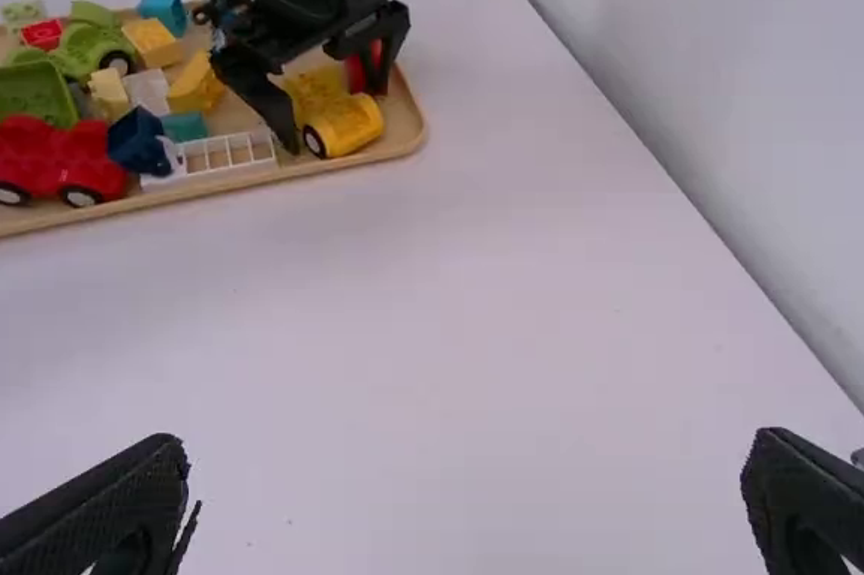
(1) What side-to-side motion aligns the claw with the red block at (357,69)?
Solution: It's 0.09 m to the left.
(2) How far ahead of your fingertips is the red vehicle at (54,162), counting only the way the gripper faces?
Solution: 0.31 m in the pointing direction.
(3) How far ahead of the fingertips, in the direction they point, is the white rack at (226,156)?
Solution: Still 0.36 m.
(4) how much to nudge the hand left or right for the white rack at (226,156)
Solution: Something like 0.18 m to the left.
(5) Distance the end effector must still advance to draw even with the red block at (357,69)?
Solution: Looks like 0.44 m.
